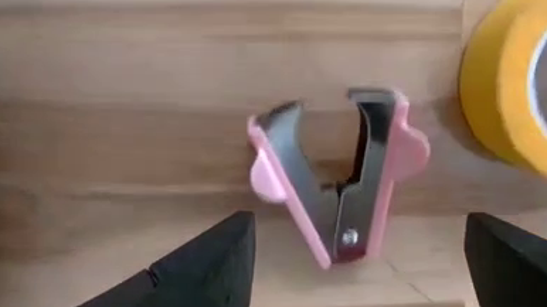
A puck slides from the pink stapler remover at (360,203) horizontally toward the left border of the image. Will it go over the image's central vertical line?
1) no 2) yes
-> 2) yes
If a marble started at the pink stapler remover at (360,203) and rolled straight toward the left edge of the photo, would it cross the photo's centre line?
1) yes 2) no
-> 1) yes
